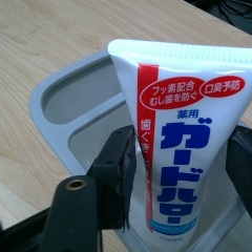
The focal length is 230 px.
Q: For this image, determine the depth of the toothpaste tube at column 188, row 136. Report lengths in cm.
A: Looks like 7.5 cm.
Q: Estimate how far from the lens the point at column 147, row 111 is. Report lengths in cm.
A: Depth: 7.1 cm.
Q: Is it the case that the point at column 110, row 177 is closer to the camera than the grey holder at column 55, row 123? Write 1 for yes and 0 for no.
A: 1
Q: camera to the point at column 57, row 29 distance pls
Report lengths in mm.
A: Depth: 346 mm.
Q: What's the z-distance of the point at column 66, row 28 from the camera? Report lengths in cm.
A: That's 34.7 cm.
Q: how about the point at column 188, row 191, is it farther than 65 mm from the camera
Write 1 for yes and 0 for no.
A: 1
